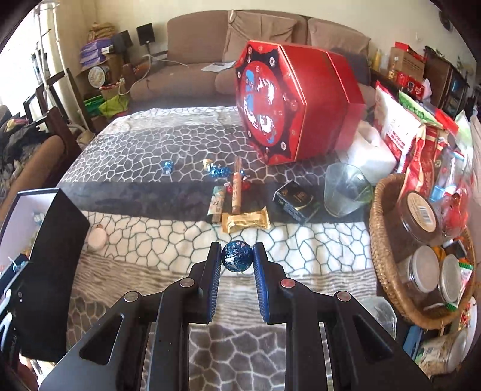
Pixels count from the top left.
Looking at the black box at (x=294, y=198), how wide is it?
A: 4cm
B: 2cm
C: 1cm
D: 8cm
D: 8cm
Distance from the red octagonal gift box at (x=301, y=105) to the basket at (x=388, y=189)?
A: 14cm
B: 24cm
B: 24cm
